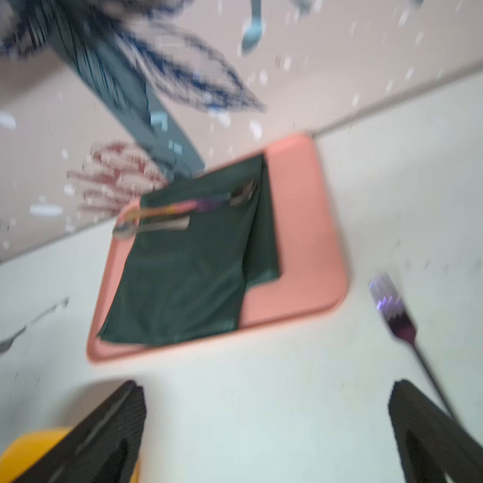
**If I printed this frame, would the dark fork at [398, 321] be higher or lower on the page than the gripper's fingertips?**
higher

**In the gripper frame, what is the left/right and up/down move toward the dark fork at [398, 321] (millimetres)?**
132 mm to the right, then 97 mm down

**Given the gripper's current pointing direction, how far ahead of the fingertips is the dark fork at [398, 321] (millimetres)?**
141 mm

